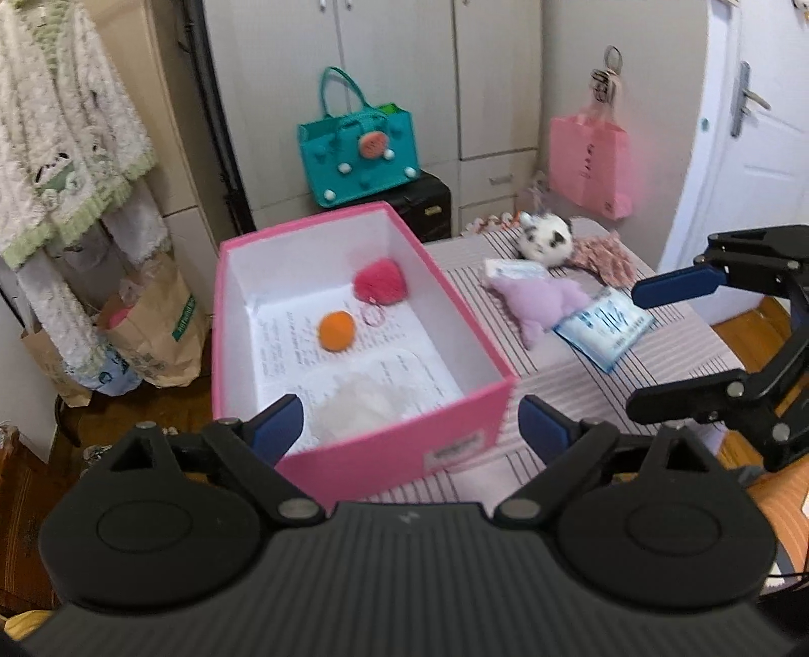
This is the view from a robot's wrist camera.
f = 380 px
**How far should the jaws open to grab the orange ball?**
4.2 centimeters

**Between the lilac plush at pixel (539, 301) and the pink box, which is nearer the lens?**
the pink box

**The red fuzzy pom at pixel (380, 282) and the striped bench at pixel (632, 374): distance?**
31.5 centimeters

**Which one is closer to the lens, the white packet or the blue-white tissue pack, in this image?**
the blue-white tissue pack

